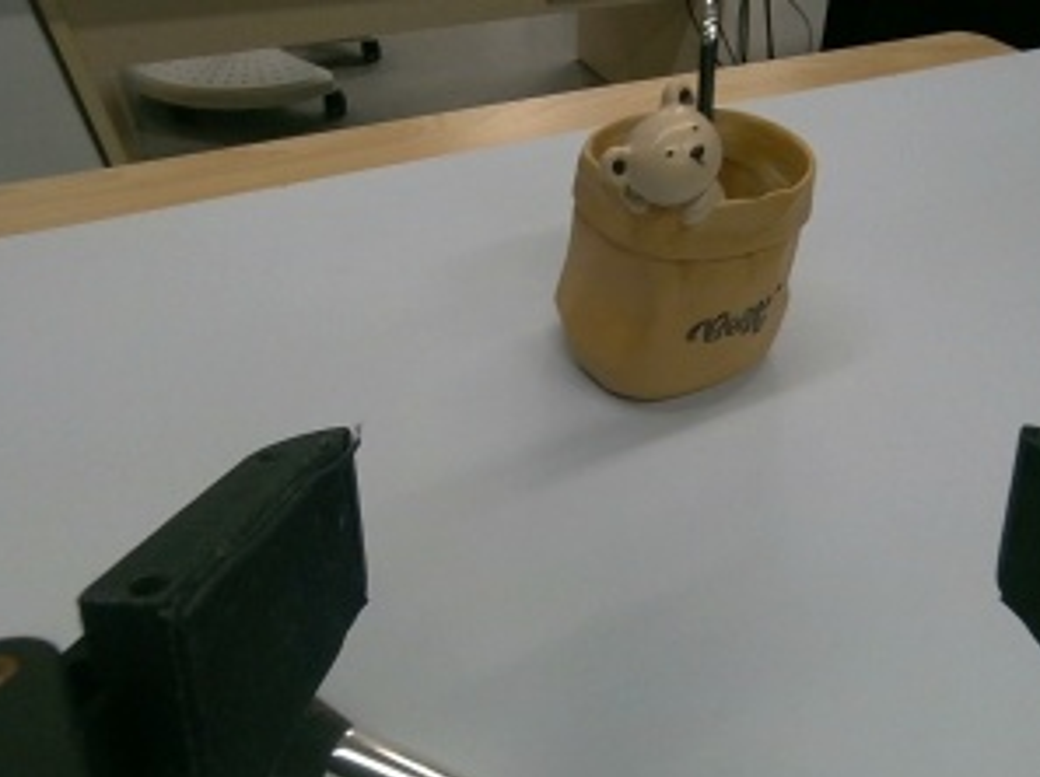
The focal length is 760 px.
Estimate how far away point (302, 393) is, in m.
0.27
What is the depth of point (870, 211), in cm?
38.1
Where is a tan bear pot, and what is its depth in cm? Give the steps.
Location: (670, 288)
Edge pixels: (573, 236), (791, 272)
Apparent span = sqrt((791 - 573)^2 + (272 - 236)^2) = 221 px
True span: about 7.4 cm
Distance = focal length * true span / apparent span = 760 * 7.4 / 221 = 25.4 cm
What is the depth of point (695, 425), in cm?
26.8
